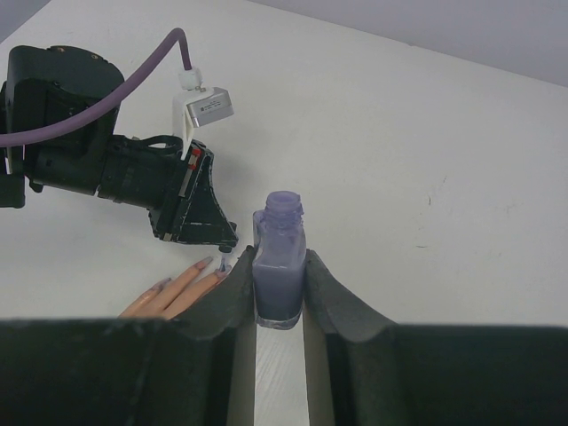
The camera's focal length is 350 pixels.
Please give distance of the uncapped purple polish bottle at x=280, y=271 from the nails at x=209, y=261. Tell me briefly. ~0.328 meters
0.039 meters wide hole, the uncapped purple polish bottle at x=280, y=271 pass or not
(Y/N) Y
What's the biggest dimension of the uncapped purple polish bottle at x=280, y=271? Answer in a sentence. I'd say 0.052 meters.
